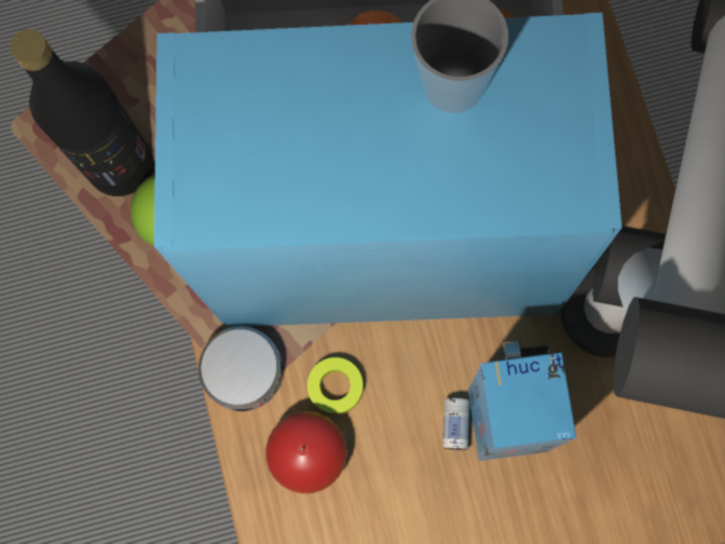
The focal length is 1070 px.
Looking through the camera, the can at (241, 368) is about 1090 millimeters away.
From the cup at (457, 50) to the can at (241, 368) it is 423 millimeters.
Measured in 3D, the distance from the battery at (455, 424) to pixel (576, 309) is 170 millimeters.
In the real scene, pixel (218, 339) and pixel (582, 263) are separated by 392 millimeters, point to point.
The distance between the lens and the battery at (455, 424) is 1078 millimeters.
The range from the camera to the cup at (457, 50) is 831 millimeters.
Seen from the camera, pixel (670, 257) lies at a depth of 786 millimeters.
From the camera, pixel (547, 483) is more distant than pixel (287, 86) by 243 millimeters.
